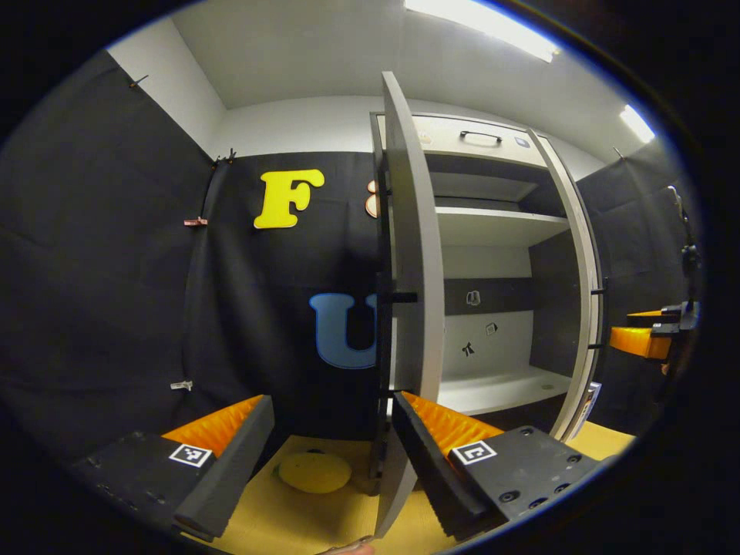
Is it the handle located at (481, 136) or the point at (297, 136) that's closer to the camera? -> the handle located at (481, 136)
How far is the handle located at (481, 136) to the point at (385, 174)? -> approximately 302 mm
depth from camera for the point at (302, 179) -> approximately 1022 mm
What's the camera's distance to the point at (172, 311)? -> approximately 655 mm
